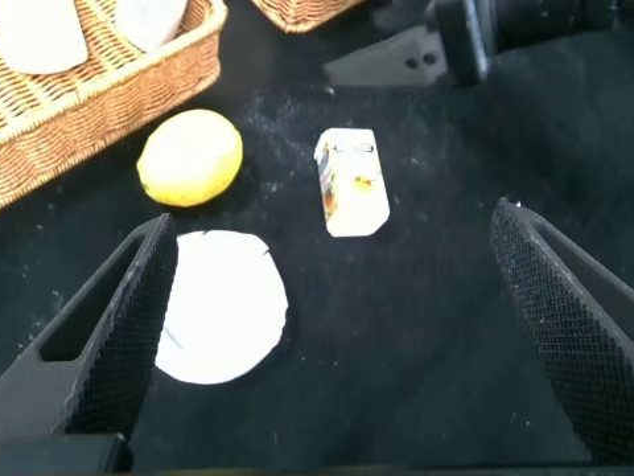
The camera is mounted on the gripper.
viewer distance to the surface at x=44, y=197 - 0.309 meters.
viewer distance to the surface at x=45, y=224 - 0.302 meters.
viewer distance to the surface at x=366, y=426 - 0.304 meters.
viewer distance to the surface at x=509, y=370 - 0.350 meters.
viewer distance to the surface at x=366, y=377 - 0.318 meters.
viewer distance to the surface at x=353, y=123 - 0.405 meters.
